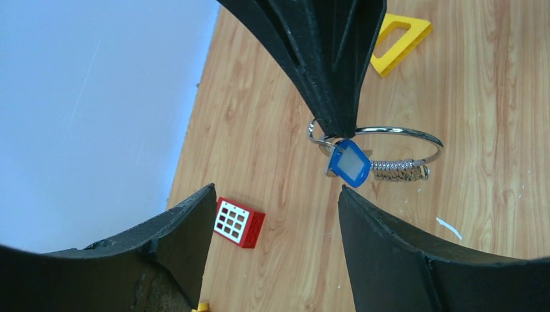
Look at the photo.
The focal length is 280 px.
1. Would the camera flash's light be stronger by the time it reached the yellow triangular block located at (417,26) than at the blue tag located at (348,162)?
no
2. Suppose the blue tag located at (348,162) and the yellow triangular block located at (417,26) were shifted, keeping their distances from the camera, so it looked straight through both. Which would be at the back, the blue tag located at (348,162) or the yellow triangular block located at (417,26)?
the yellow triangular block
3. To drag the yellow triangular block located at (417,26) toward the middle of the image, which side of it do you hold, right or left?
left
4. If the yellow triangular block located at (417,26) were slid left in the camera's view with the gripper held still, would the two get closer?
yes
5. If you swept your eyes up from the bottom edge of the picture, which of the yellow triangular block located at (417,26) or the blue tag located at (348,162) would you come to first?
the blue tag
